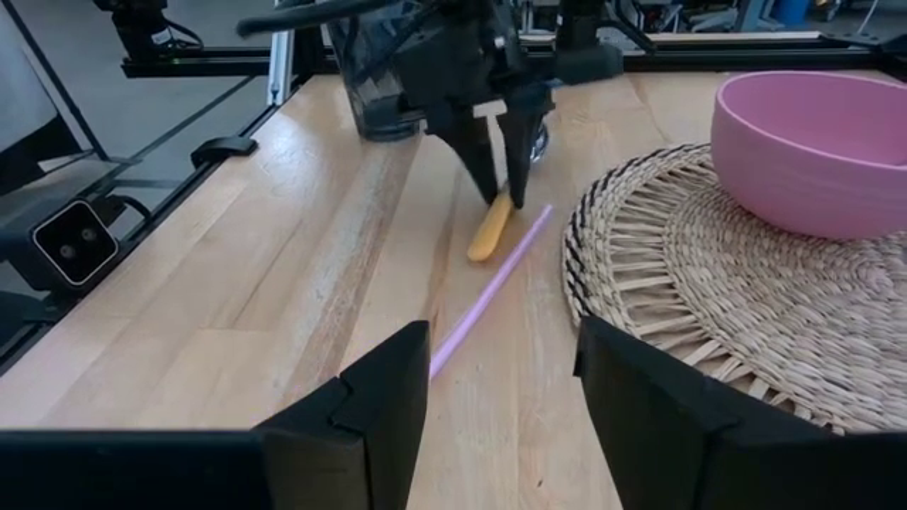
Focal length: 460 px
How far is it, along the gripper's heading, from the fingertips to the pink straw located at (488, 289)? Roughly 0.164m ahead of the tips.
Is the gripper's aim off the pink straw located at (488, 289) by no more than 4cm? no
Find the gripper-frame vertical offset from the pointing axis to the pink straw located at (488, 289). It's 0.063m down in the gripper's frame.
